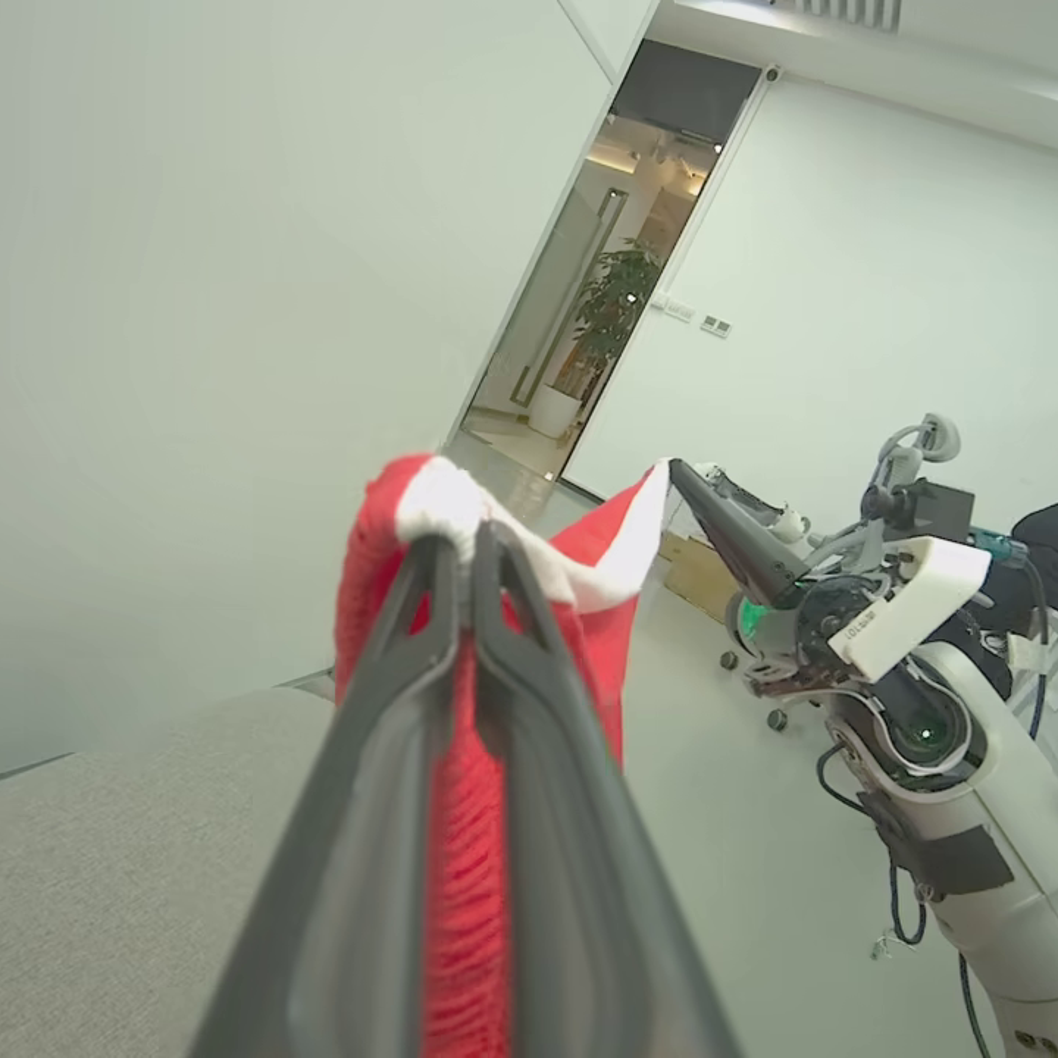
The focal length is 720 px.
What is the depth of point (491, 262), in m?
1.189
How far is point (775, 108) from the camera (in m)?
3.558
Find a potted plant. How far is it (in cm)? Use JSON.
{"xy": [626, 291], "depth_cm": 412.3}
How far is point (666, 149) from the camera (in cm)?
394.9
